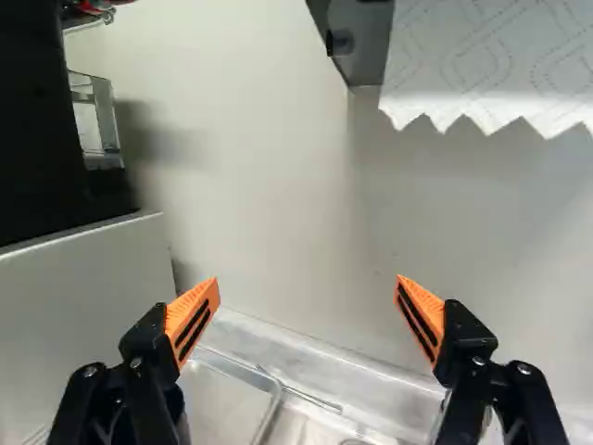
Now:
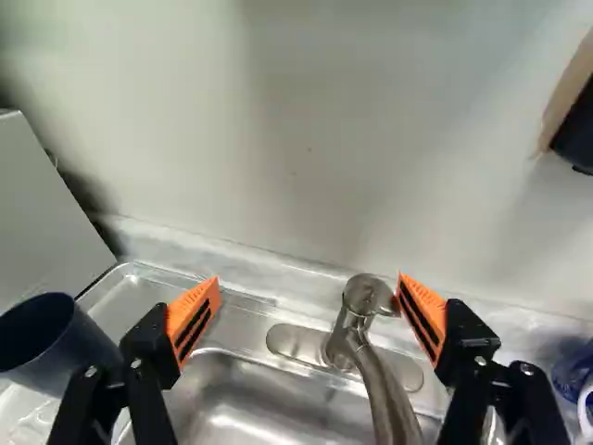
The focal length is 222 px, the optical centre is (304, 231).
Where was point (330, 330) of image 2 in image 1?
out of view
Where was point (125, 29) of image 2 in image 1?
[261, 164]
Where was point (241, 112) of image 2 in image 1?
[339, 224]
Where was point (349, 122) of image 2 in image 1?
[436, 238]
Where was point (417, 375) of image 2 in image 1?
out of view
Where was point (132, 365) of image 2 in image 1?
on the gripper
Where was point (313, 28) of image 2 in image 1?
[411, 175]
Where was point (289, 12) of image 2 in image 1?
[393, 165]
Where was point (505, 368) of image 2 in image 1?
on the gripper
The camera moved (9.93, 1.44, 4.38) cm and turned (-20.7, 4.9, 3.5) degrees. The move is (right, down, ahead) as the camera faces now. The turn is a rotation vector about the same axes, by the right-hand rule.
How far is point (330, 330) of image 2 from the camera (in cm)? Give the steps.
Same point in image 1: out of view, so can't triangulate
Depth by eye ≈ 40.3 cm
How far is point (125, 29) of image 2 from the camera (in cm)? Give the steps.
Same point in image 1: (261, 164)
Lens distortion: too large to triangulate
Depth by eye ≈ 24.6 cm
